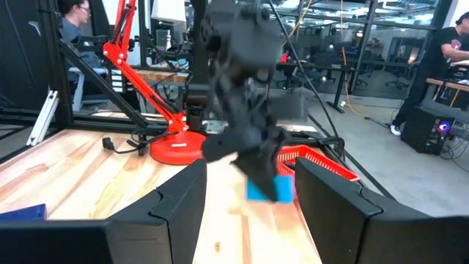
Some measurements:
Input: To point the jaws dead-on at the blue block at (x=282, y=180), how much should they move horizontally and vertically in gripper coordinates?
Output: Right: 5.6 centimetres and down: 12.1 centimetres.
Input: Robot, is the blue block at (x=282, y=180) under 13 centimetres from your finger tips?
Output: Nope.
